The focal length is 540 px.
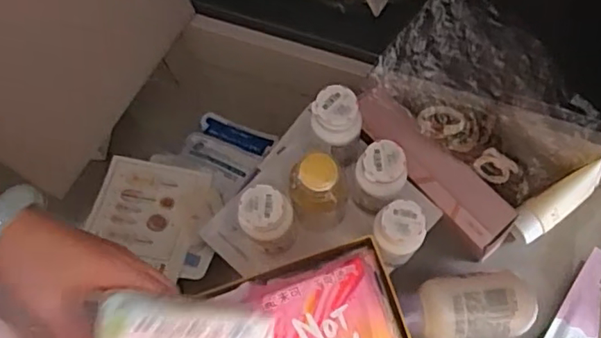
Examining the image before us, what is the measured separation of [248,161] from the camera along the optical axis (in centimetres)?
72.1

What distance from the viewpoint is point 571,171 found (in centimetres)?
60.7

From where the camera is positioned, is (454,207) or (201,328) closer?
(201,328)

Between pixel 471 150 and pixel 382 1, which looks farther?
pixel 382 1

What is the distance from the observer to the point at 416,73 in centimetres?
59.5

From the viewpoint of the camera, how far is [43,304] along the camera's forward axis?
35.5 centimetres

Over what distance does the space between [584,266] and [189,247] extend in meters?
0.46

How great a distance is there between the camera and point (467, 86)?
601 millimetres

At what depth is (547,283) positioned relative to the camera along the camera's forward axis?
24.05 inches

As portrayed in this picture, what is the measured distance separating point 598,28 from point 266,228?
1.945 ft

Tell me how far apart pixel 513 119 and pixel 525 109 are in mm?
17

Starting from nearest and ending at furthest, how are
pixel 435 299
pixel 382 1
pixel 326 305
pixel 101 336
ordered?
pixel 101 336
pixel 326 305
pixel 435 299
pixel 382 1

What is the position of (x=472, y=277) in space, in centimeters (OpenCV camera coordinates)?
(18.7, 11.8, 56.2)

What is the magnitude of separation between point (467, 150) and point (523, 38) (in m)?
0.13

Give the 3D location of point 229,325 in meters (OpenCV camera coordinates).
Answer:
(-0.043, 0.098, 0.337)

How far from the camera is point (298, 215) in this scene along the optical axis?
1.896 ft

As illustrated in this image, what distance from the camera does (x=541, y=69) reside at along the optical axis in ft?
1.90

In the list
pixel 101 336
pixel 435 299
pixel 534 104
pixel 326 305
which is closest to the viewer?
pixel 101 336

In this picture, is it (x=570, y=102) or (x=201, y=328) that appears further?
(x=570, y=102)

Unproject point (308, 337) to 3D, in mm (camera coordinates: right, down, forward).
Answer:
(6, 121, 382)

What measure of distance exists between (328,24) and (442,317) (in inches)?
15.24

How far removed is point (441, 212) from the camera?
0.60m

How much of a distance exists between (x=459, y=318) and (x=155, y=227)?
0.37 metres
